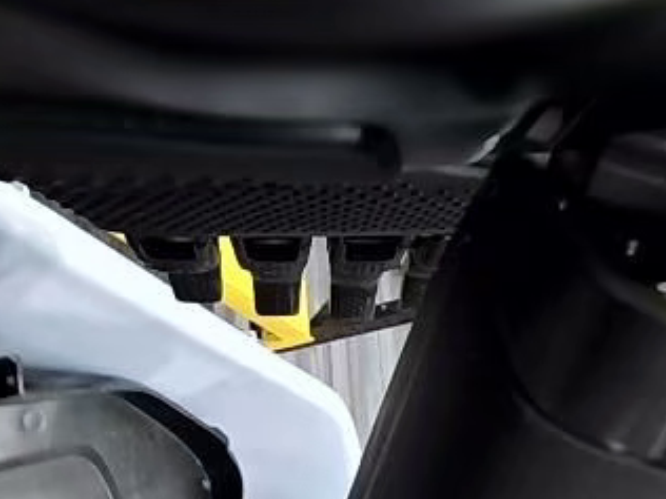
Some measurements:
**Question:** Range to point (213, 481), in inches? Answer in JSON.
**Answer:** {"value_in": 12.1}

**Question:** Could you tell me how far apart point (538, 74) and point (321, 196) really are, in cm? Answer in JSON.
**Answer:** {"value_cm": 3.4}

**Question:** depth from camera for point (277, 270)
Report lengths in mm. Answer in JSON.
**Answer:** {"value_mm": 146}

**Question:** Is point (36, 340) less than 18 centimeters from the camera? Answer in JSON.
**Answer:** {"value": false}

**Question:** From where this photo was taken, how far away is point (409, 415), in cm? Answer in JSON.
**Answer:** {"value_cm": 6.0}

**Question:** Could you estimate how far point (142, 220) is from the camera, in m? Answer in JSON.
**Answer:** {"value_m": 0.088}

